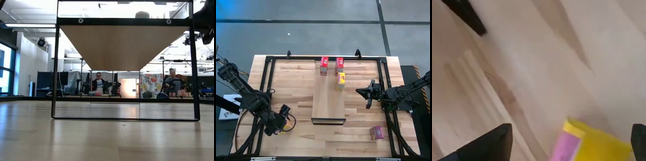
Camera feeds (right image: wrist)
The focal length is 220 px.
### Estimate the camera's range to the surface at column 444, row 87. [m] Roughly is fine. Just the number.
0.27

### For this image, determine the depth of the surface at column 546, row 50. [m] Roughly is fine. Just the number.
0.27

### If you stretched a string from the surface at column 529, row 155 straight to the surface at column 444, row 87, how long would it be in m? Roughly is fine. Just the number.
0.13

### Need depth of the surface at column 614, row 74 from the camera. [m] Roughly is fine. Just the number.
0.25

### Depth reading at the surface at column 488, row 41 in m? Roughly is fine. Just the number.
0.28

